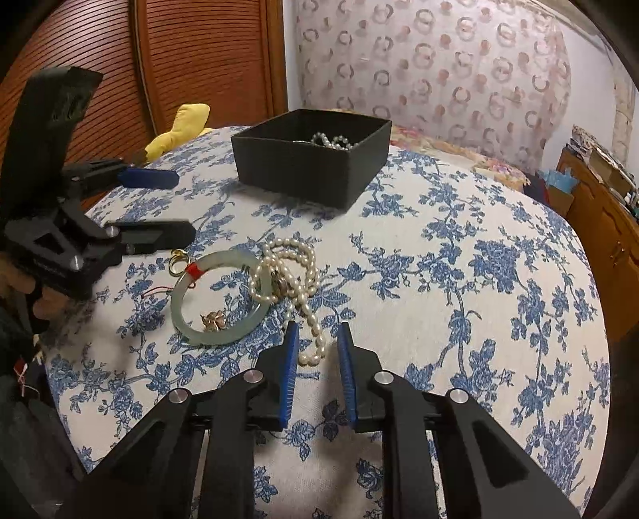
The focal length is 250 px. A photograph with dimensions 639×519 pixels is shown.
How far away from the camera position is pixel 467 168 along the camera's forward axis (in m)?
0.899

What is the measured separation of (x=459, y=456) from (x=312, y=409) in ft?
0.256

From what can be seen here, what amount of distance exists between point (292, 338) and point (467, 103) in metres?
2.099

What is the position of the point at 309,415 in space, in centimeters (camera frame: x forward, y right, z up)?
(10.6, -0.4, -7.2)

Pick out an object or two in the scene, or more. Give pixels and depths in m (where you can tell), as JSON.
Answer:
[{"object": "gold ring", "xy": [177, 259]}, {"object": "wooden slatted door", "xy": [179, 60]}, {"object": "pale green jade bangle", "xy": [219, 295]}, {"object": "black box", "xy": [311, 159], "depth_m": 0.185}, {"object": "yellow plush toy", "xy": [179, 127], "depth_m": 0.528}, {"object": "pearl necklace", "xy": [291, 275]}]

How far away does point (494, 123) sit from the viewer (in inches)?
50.02

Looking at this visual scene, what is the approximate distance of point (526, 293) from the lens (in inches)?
5.67

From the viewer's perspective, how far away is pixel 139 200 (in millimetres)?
254

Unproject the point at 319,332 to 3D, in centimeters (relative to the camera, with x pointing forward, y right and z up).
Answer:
(13.5, 0.1, -3.5)

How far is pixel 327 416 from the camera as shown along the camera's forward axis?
4.14 inches

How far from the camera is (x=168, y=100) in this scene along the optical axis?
63.3 centimetres

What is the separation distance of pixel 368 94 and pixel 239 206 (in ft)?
6.723

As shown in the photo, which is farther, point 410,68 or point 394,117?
point 394,117

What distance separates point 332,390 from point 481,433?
0.079 meters

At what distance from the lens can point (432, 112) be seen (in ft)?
4.938

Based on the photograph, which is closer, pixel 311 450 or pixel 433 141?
pixel 311 450

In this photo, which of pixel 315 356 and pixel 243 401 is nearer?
pixel 243 401

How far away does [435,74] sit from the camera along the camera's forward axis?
126.1 centimetres
